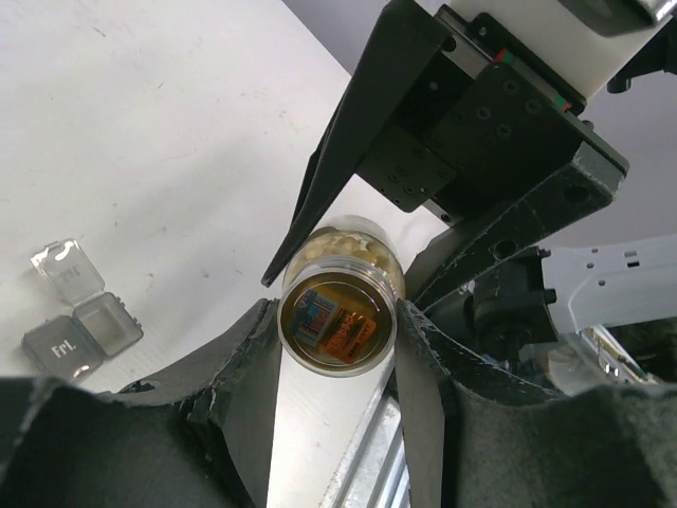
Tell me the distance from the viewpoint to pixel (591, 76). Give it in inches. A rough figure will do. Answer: approximately 5 in
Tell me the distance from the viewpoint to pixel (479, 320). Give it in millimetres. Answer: approximately 374 mm
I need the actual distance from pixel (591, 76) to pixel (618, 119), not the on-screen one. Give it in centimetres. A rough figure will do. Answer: approximately 50 cm
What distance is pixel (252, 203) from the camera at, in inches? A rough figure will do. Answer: approximately 16 in
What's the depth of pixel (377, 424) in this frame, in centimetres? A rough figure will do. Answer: approximately 38 cm
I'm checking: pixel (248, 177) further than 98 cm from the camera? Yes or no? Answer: no
